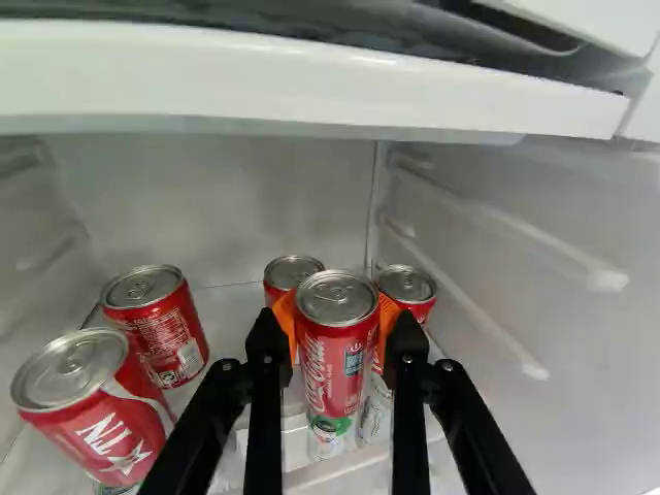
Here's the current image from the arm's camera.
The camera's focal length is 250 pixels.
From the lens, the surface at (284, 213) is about 14.9in away.
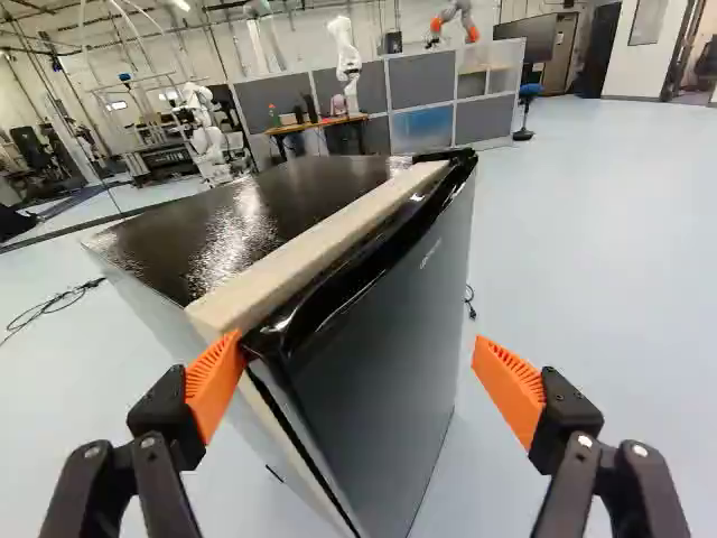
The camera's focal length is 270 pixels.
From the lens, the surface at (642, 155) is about 112.5in away.
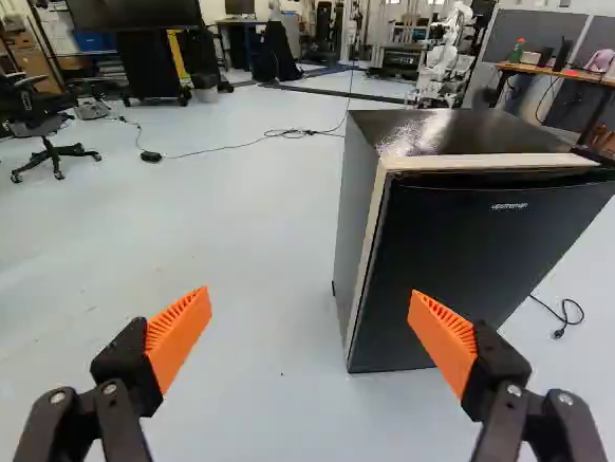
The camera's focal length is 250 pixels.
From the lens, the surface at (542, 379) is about 34.5in away.
